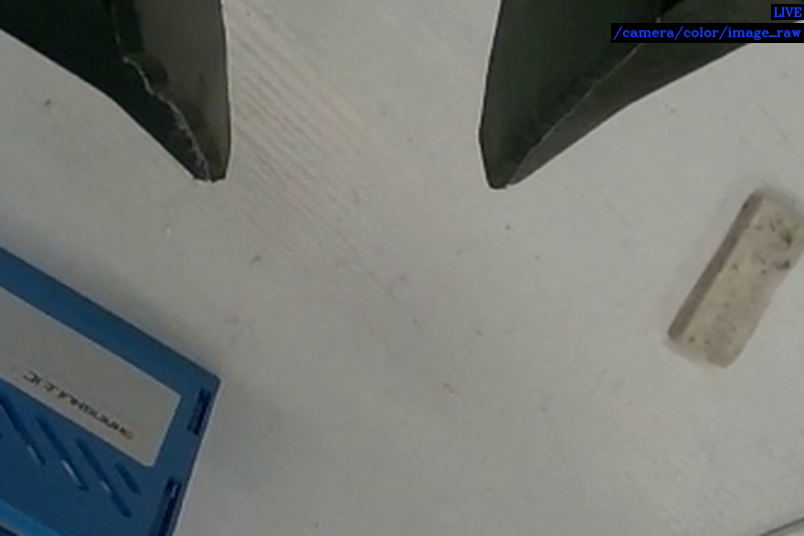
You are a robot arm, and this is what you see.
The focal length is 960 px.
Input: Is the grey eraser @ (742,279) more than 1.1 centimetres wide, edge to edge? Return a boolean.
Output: true
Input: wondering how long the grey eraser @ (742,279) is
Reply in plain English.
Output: The object referred to as the grey eraser @ (742,279) is roughly 5.7 centimetres long.
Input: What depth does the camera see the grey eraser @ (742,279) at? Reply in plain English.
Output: The z-distance from the camera to the grey eraser @ (742,279) is 29.9 centimetres.
